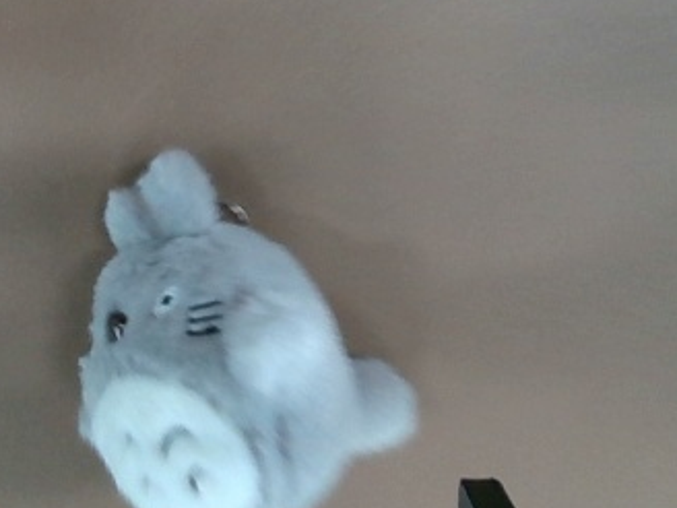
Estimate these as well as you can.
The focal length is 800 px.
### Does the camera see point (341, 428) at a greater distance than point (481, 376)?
No.

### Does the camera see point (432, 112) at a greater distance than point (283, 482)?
Yes.

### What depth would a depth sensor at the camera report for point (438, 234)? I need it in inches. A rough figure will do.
10 in.

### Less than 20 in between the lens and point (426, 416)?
Yes.

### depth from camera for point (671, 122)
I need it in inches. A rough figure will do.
10 in.

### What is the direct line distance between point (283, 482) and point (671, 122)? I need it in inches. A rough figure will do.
6 in.

